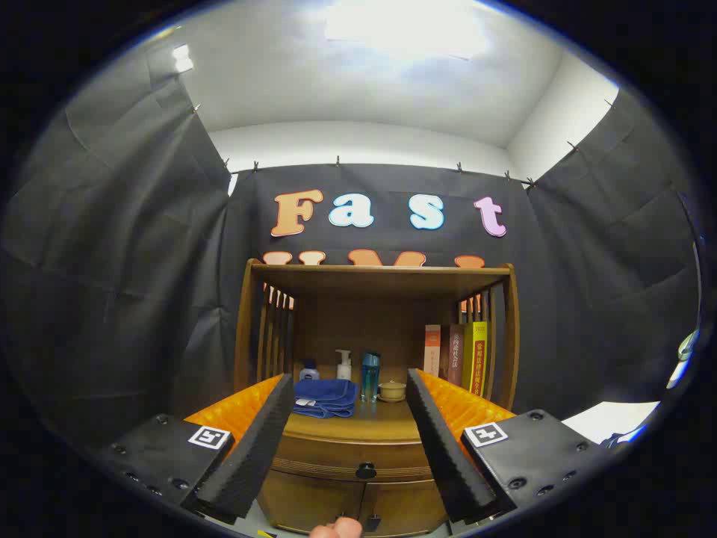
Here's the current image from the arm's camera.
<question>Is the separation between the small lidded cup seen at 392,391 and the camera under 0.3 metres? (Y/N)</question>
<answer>N</answer>
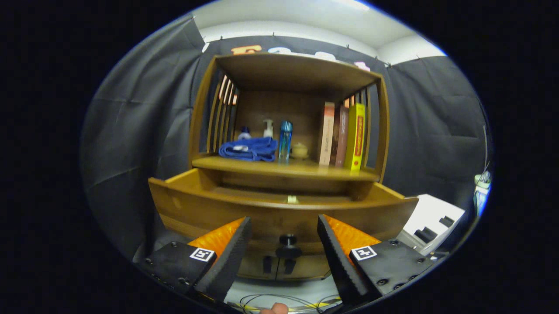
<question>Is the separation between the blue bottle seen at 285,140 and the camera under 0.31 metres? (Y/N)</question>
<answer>N</answer>
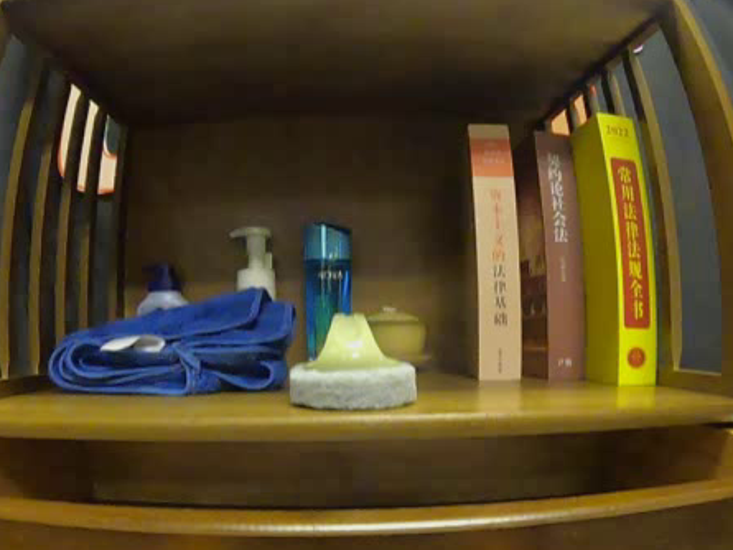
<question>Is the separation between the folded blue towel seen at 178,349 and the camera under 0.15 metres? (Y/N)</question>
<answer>N</answer>
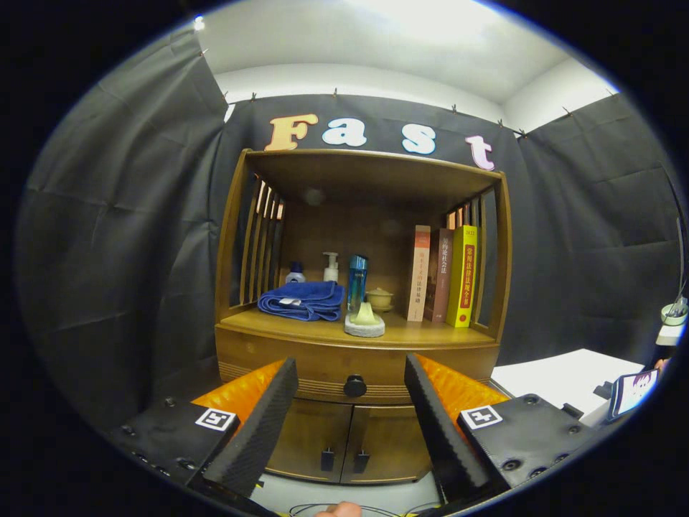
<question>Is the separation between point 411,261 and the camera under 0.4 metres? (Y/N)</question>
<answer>N</answer>
